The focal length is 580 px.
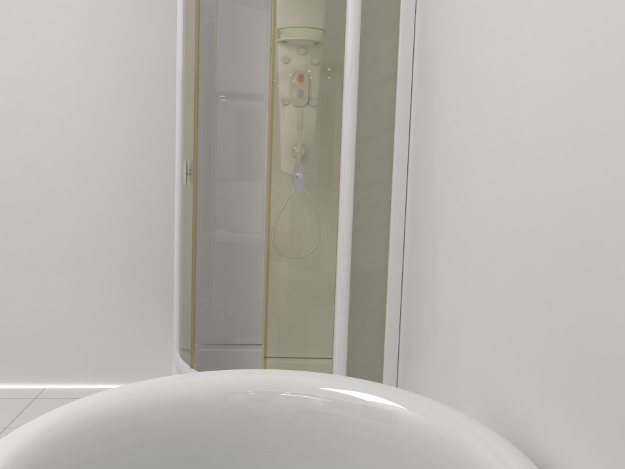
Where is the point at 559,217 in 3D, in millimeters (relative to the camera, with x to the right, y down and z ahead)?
(454, -31, 1075)

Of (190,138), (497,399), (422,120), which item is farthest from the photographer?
(190,138)

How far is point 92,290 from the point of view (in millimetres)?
2935

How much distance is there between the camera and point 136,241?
9.62 feet

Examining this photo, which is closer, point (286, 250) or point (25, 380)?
point (286, 250)

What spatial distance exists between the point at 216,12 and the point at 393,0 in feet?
3.64

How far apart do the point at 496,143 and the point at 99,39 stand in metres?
2.19

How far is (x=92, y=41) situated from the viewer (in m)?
2.81

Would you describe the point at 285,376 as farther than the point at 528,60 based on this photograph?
Yes

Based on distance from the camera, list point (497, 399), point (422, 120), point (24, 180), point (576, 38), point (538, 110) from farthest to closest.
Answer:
point (24, 180), point (422, 120), point (497, 399), point (538, 110), point (576, 38)

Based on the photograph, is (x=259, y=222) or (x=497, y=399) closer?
(x=497, y=399)

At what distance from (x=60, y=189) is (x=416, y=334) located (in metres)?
1.92

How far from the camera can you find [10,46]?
278 cm

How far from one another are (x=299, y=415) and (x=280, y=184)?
973mm

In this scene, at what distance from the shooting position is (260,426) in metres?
1.33

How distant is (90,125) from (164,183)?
453 millimetres

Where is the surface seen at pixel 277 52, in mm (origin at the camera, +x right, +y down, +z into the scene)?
(-123, -646, 2057)

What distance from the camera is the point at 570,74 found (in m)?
1.05

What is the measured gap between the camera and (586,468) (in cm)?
97

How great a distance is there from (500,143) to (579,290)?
0.46 meters

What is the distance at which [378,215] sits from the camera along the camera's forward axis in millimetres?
2130

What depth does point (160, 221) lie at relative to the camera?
293 centimetres

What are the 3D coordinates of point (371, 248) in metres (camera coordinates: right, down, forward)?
(0.22, 0.05, 2.14)
